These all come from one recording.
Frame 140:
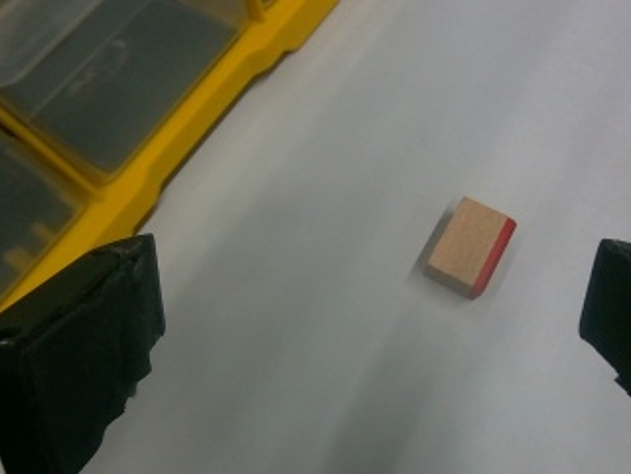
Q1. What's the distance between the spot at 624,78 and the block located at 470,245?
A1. around 132 mm

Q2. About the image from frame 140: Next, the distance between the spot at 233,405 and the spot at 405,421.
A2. around 69 mm

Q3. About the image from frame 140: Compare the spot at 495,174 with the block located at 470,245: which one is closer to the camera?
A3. the block located at 470,245

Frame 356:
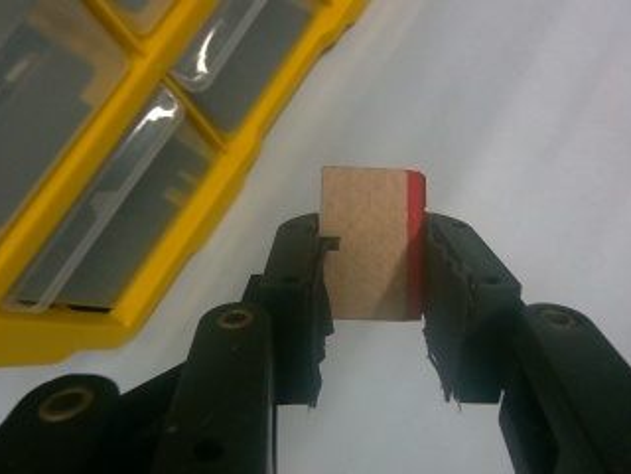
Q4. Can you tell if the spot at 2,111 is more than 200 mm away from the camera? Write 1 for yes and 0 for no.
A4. 0

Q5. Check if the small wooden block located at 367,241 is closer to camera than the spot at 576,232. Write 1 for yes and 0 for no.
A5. 1

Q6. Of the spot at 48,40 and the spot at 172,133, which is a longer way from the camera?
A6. the spot at 172,133

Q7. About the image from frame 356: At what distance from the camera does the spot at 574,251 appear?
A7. around 247 mm

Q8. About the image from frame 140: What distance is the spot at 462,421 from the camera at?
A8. around 160 mm

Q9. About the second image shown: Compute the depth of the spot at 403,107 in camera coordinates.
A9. around 285 mm

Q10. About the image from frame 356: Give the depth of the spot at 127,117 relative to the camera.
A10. around 183 mm

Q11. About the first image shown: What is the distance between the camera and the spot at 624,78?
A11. around 210 mm

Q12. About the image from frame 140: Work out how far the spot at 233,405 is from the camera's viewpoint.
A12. around 174 mm

